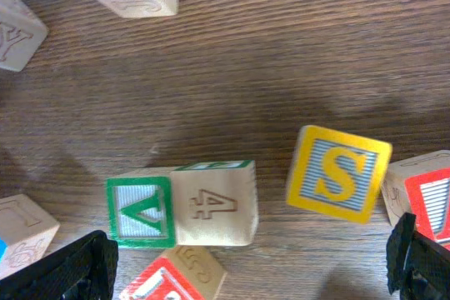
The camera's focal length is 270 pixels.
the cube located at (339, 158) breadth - 3.1 centimeters
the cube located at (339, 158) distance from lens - 9.6 centimeters
